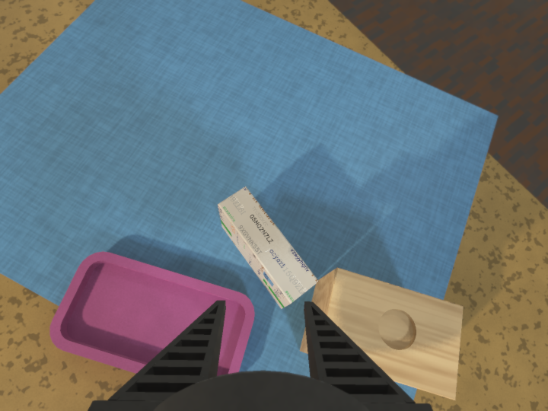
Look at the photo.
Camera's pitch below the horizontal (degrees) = 69
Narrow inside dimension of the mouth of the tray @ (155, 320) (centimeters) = 4.9
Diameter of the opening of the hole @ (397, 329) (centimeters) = 2.0
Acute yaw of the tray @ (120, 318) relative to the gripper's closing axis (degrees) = 15
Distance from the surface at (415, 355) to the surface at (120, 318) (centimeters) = 17.3
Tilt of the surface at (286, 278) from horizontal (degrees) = 0
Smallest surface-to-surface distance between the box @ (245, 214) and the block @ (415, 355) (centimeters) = 0.7
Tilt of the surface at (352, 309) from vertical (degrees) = 90
